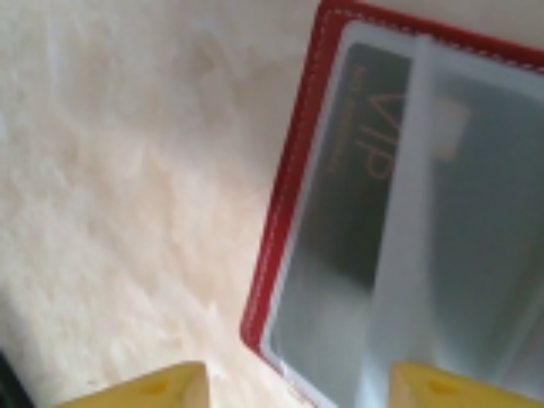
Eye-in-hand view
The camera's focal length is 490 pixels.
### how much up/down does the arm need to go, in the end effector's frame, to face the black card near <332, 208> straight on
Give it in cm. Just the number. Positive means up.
1.7

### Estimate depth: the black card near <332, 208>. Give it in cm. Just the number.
12.4

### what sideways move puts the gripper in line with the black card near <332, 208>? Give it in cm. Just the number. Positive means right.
0.9

